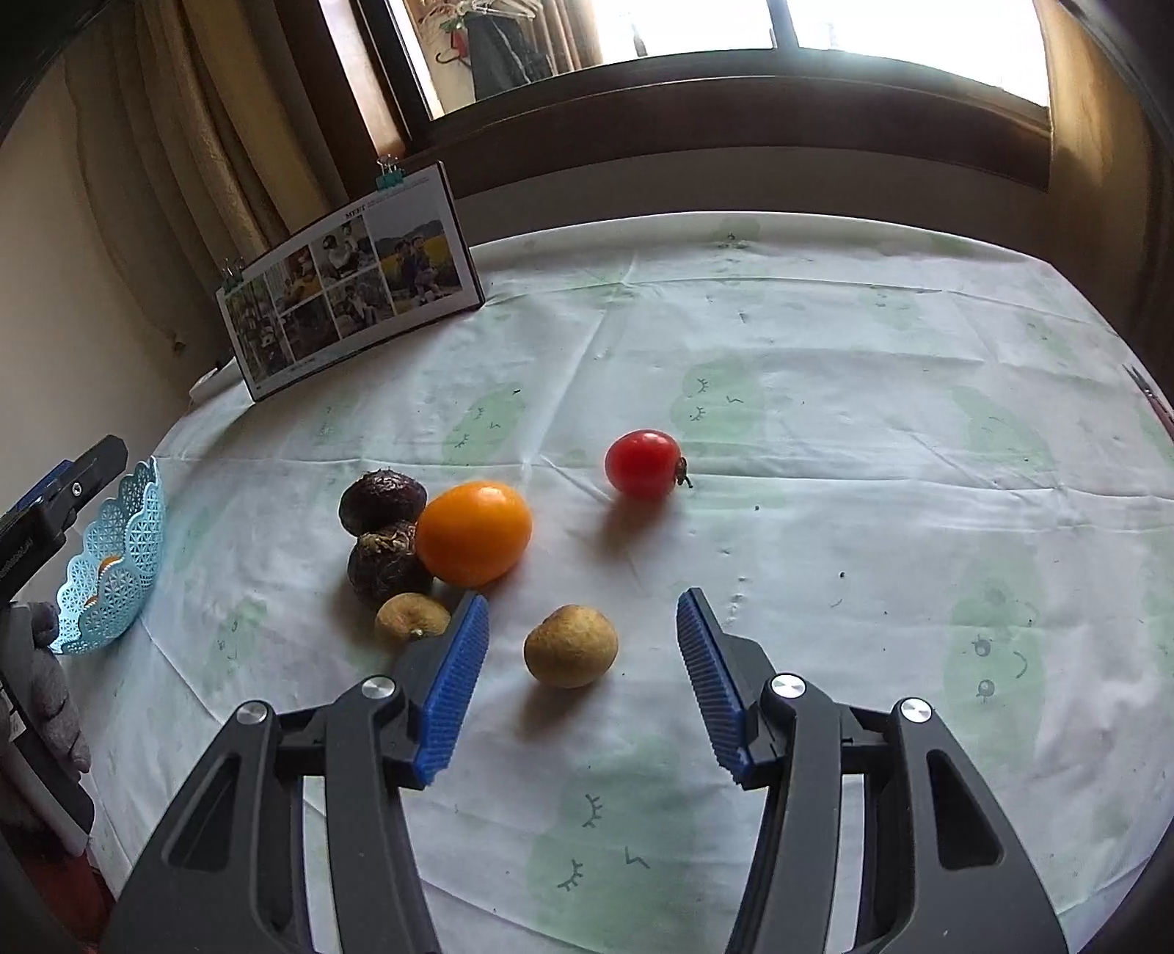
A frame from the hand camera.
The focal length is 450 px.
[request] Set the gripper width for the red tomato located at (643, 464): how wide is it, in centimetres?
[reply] Around 3.0 centimetres across.
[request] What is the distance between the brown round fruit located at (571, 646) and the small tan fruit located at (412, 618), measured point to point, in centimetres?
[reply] Just about 5.8 centimetres.
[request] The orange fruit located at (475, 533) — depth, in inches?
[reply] Depth: 6.0 inches.
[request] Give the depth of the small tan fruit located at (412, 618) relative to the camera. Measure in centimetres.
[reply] 14.2 centimetres, roughly.
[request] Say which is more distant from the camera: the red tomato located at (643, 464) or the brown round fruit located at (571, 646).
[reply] The red tomato is further.
